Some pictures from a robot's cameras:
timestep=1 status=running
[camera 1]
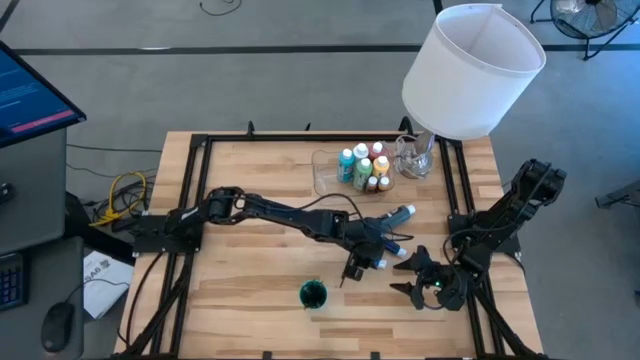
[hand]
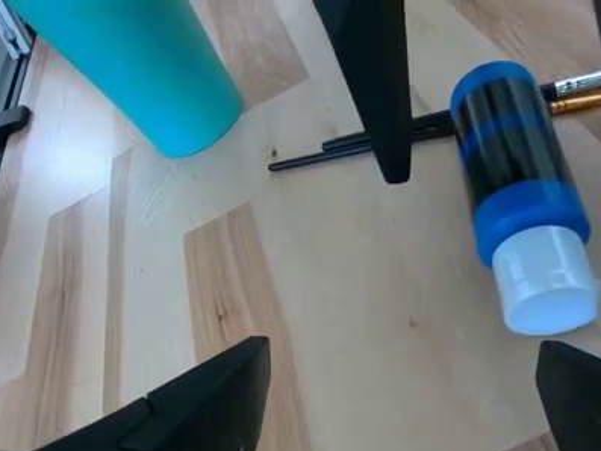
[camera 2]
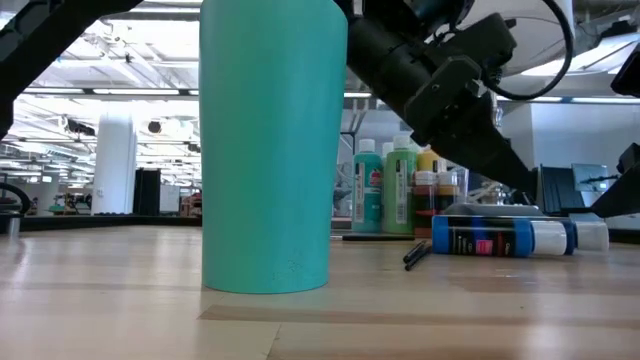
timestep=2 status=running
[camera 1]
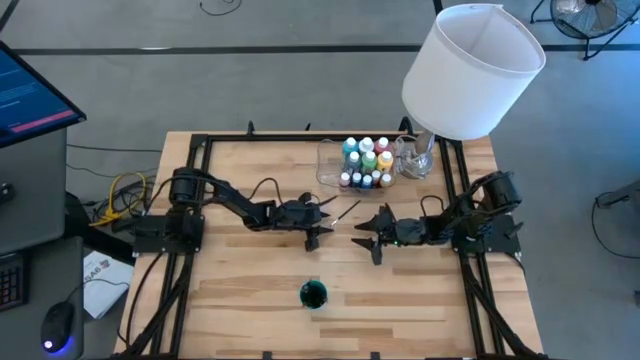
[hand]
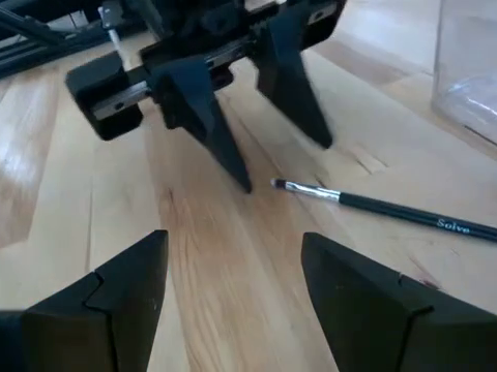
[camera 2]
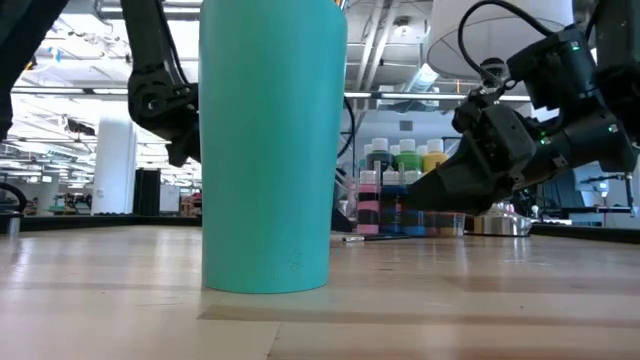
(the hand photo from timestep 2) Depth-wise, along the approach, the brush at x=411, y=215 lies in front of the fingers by 4.6 cm.
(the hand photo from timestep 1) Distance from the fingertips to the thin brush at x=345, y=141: 14.9 cm.
